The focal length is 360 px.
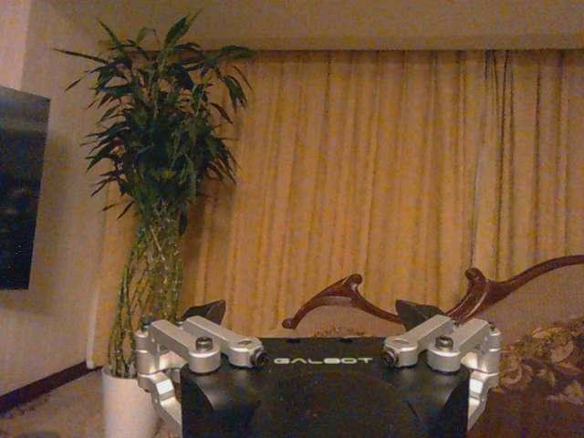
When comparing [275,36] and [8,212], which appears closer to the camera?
[8,212]

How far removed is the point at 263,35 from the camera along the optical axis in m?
2.258

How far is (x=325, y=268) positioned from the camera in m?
2.351

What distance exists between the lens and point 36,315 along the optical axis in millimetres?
2108

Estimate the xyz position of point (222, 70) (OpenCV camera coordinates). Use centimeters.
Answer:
(-50.6, -108.4, 254.2)

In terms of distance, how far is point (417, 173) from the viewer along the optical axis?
2295mm

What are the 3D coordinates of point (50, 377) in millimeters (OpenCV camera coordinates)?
(-1512, 959, 2217)

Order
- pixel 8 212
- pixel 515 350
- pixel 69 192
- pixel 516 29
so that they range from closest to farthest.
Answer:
pixel 515 350 → pixel 8 212 → pixel 516 29 → pixel 69 192

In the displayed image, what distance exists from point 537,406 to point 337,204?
4.751 ft

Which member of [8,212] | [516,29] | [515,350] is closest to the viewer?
[515,350]

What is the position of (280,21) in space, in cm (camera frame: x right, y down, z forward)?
(-7.5, -117.9, 208.5)

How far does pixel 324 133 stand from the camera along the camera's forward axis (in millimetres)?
2403

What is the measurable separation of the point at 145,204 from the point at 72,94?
97.7 centimetres

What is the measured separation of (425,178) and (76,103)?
2.268 metres

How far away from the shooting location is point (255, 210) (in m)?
2.442

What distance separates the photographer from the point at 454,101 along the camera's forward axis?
89.96 inches

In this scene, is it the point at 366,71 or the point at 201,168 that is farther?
the point at 366,71

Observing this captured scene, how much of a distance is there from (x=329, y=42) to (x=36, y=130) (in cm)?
174.3

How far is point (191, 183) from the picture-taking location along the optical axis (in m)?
1.723

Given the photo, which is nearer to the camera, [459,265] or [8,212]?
[8,212]

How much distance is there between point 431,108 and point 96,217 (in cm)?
239.1

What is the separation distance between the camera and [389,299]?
2.267 m

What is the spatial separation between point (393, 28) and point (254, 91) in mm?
981
